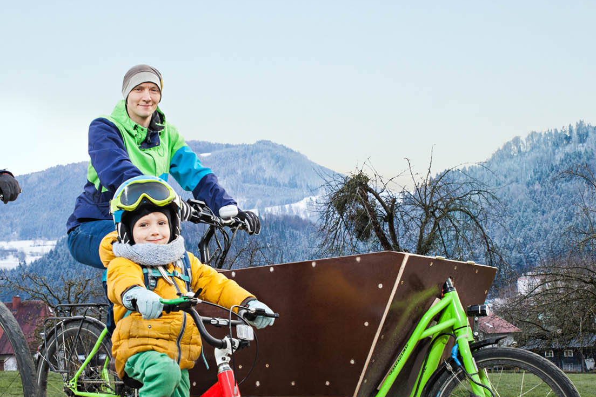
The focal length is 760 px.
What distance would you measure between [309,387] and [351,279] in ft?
1.98

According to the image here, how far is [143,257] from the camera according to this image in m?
3.33

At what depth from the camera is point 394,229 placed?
15380mm

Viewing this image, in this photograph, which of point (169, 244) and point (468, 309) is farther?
point (468, 309)

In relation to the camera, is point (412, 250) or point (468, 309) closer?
point (468, 309)

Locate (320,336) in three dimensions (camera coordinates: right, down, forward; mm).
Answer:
(114, 703, 3871)

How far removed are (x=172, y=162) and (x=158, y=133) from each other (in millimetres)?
214

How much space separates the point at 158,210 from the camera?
3422 millimetres

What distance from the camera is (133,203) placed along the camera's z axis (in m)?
3.35

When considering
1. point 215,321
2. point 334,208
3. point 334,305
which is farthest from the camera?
point 334,208

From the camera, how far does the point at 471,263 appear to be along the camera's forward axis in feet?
13.7

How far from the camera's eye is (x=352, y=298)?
380 cm

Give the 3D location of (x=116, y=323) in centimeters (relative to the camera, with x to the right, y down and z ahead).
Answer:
(-88, 61, 359)

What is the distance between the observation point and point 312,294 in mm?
3937

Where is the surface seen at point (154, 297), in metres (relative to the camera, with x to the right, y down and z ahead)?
(-0.57, 0.39, 2.97)

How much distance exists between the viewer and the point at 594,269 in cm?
1397

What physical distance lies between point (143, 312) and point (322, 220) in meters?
13.3

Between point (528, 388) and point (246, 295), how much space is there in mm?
1371

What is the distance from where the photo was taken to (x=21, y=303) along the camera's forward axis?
98.3 ft

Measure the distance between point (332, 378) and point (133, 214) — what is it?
130 centimetres

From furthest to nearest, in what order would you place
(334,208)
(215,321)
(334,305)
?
(334,208)
(334,305)
(215,321)

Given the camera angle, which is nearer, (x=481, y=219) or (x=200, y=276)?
(x=200, y=276)

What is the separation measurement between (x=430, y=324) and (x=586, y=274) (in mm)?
10983
